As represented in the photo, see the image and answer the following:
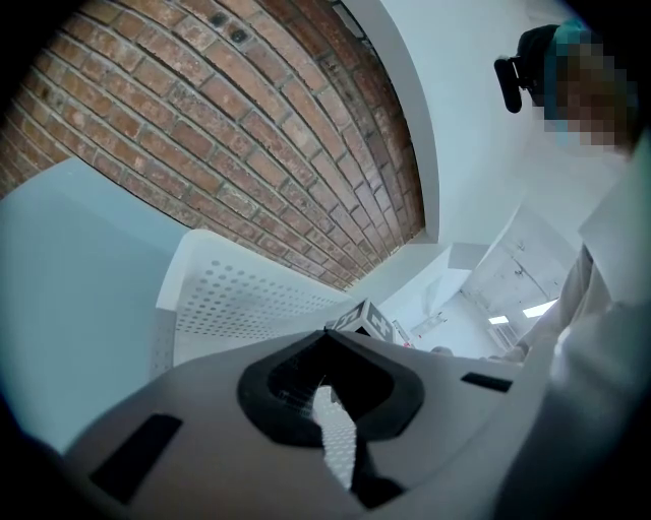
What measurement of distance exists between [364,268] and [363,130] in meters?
0.675

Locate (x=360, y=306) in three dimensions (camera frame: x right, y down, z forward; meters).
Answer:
(0.045, 0.065, 0.194)

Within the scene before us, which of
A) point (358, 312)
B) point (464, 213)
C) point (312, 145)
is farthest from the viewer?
point (464, 213)

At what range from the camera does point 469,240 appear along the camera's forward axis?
653 mm

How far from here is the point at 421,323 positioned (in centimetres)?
521.1

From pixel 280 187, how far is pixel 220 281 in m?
0.324

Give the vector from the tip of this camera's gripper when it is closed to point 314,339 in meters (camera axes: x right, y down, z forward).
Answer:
(-0.015, 0.001, -0.017)

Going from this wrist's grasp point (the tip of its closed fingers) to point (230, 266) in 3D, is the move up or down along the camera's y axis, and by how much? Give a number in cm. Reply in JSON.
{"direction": "up", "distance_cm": 4.3}

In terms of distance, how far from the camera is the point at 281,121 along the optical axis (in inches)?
11.14

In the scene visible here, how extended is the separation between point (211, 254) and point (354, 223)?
53.7 centimetres

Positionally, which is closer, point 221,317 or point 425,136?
point 221,317

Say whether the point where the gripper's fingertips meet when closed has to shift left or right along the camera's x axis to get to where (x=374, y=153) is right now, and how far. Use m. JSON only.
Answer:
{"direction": "right", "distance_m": 0.149}

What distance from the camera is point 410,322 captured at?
156.42 inches

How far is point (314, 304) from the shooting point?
294 millimetres

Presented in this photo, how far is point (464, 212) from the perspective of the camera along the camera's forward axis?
0.674 metres

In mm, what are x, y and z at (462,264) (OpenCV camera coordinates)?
(947, 51, 863)

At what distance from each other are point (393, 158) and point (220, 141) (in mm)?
524

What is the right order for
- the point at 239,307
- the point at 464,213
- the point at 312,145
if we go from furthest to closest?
the point at 464,213 → the point at 312,145 → the point at 239,307

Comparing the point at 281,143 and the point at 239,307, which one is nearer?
the point at 239,307

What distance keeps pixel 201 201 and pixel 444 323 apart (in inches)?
277.16

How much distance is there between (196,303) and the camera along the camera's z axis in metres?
0.161

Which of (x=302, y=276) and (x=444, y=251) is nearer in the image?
(x=302, y=276)

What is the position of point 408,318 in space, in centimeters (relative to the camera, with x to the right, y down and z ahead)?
(197.7, 147.5, 329.2)

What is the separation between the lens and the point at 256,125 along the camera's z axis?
0.880 feet

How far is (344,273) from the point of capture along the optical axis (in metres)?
0.815

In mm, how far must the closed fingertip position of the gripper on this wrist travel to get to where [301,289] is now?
140

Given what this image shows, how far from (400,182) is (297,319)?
60.8 cm
